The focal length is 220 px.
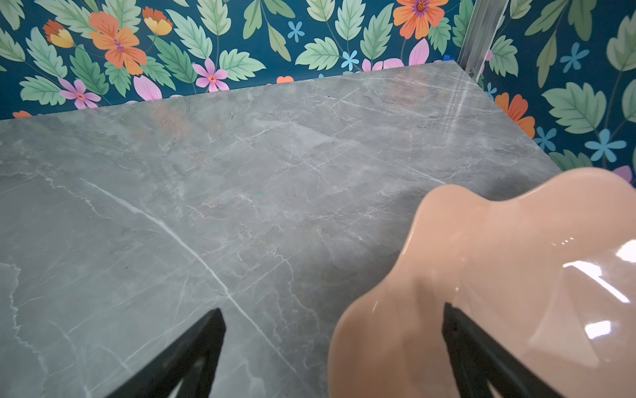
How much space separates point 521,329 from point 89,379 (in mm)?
286

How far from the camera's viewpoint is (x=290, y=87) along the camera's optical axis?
37.4cm

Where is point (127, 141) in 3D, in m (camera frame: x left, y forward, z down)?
(0.293, 0.318, -0.069)

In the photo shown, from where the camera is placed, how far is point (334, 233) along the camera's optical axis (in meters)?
0.201

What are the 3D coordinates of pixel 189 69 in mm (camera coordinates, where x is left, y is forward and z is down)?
(254, 395, -204)

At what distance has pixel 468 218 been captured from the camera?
5.55 inches

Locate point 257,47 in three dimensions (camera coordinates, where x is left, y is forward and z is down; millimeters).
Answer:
(128, 381, -232)

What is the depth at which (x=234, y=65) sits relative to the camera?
39.6cm

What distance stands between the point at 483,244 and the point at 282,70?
40.4 cm

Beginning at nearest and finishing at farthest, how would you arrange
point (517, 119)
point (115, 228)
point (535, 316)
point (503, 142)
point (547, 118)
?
point (535, 316)
point (115, 228)
point (503, 142)
point (547, 118)
point (517, 119)

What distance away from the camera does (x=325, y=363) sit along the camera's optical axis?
0.144 metres

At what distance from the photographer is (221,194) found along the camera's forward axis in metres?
0.241

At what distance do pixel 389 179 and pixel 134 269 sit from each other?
9.82 inches

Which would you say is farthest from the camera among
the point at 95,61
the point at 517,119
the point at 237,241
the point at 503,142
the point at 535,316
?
the point at 95,61

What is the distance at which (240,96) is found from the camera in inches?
14.60

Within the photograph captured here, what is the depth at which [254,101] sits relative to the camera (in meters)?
0.355

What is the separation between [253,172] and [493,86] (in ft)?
1.377

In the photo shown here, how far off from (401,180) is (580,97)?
0.234 metres

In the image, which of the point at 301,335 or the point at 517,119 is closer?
the point at 301,335

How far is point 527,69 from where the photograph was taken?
1.047 ft

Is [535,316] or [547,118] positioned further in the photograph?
[547,118]

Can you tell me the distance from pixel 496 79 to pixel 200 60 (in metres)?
0.510

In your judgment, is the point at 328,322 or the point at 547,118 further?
the point at 547,118
